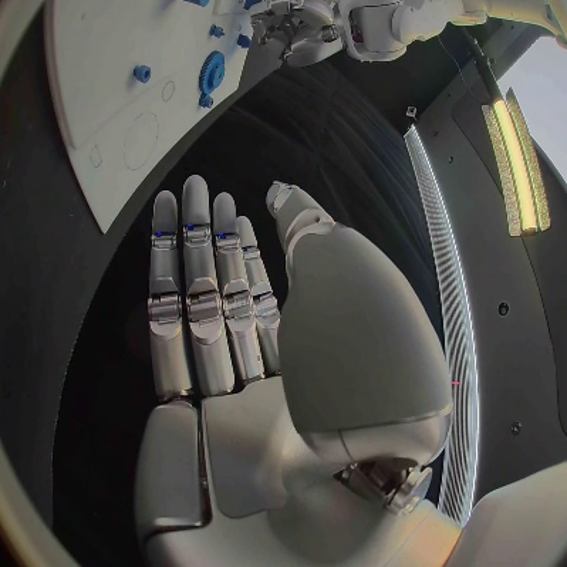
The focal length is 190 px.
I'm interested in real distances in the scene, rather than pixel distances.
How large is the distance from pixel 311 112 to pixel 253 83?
0.636 meters

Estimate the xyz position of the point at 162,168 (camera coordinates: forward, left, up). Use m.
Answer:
(0.275, 0.215, 0.155)

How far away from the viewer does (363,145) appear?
116.7 centimetres

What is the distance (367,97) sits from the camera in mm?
1783

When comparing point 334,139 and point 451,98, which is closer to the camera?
point 334,139

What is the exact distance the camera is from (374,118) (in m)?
1.567

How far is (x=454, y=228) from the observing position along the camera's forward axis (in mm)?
1183

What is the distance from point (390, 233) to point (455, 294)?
2.373 ft

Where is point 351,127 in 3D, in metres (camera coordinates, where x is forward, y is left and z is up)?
(1.166, -0.495, 0.921)

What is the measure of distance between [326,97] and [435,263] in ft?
4.561

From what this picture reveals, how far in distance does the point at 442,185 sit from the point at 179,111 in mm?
2099

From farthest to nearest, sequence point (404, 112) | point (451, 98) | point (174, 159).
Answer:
point (404, 112) → point (451, 98) → point (174, 159)

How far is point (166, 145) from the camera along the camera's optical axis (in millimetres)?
241

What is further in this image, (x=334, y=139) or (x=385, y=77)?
(x=385, y=77)

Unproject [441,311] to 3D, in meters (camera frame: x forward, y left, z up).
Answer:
(1.140, -1.176, -0.199)

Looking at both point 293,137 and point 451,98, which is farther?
point 451,98

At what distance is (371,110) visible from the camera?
5.372 ft

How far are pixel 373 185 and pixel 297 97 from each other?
641 mm

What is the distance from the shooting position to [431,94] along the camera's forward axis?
146.6 cm

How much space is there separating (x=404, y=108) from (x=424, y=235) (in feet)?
5.284

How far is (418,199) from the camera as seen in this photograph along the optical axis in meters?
1.494

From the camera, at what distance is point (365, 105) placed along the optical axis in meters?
1.584

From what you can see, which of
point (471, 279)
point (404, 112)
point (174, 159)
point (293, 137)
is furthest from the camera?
point (404, 112)
